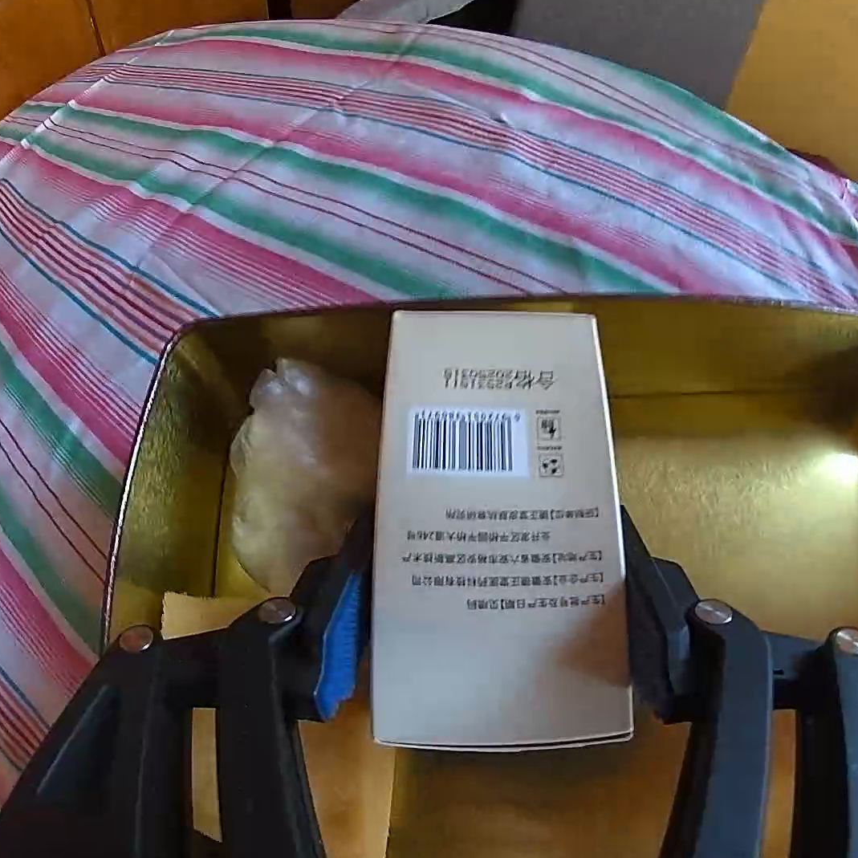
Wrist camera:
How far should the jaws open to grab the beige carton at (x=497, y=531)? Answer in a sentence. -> Side to side, the width of the beige carton at (x=497, y=531) is about 1.9 in.
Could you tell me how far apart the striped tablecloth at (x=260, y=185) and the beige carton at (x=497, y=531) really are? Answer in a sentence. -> Taking depth into account, the striped tablecloth at (x=260, y=185) and the beige carton at (x=497, y=531) are 8.5 in apart.
